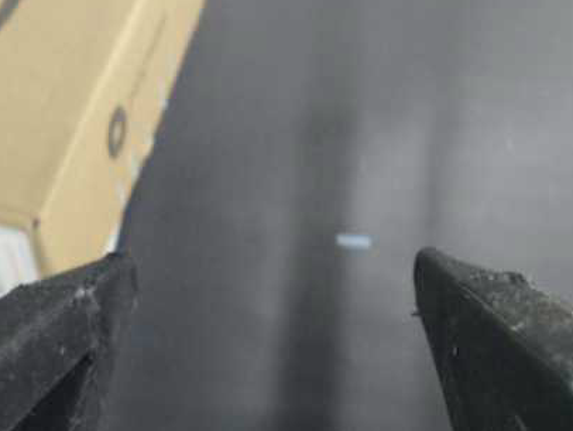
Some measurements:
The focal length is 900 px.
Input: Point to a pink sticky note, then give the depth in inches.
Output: I can't tell, because I don't see any pink sticky note.
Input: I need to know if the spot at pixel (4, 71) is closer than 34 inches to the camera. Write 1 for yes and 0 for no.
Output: 1
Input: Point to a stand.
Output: I can't tell, because I don't see any stand.
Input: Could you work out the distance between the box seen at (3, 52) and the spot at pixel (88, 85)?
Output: About 1.5 inches.
